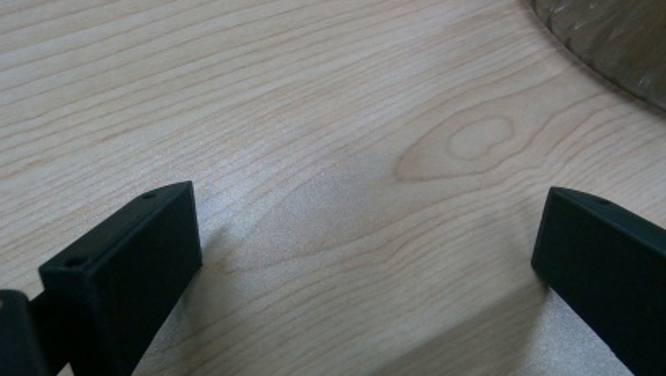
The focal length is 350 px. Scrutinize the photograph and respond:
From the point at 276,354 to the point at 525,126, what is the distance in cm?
10.3

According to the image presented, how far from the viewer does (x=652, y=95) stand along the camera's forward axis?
11.4 centimetres

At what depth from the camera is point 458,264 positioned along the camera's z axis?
0.10 metres

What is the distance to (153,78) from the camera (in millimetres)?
123

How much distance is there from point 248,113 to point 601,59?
121mm

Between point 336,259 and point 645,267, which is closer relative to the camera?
point 645,267

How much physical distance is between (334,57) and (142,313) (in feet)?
0.33

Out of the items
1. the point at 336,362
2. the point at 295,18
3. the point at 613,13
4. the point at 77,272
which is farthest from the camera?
the point at 295,18

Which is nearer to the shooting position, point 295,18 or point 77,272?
point 77,272

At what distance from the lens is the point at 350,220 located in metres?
0.10

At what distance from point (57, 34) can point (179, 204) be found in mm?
107

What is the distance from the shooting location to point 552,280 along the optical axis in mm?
82

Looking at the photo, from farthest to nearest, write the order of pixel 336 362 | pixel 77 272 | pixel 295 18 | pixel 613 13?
pixel 295 18, pixel 613 13, pixel 336 362, pixel 77 272

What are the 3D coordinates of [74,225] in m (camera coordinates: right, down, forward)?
(-0.074, 0.011, 0.100)

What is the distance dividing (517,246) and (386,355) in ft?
0.15

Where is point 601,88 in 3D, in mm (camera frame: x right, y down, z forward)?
(94, -35, 122)

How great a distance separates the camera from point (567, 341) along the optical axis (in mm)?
88

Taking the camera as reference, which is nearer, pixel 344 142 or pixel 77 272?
pixel 77 272

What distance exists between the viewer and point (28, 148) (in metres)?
0.11

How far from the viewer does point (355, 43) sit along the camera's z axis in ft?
0.43

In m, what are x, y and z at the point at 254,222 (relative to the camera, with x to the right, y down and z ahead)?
(-0.022, 0.010, 0.101)

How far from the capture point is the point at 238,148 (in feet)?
0.36

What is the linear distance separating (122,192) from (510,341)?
0.375ft
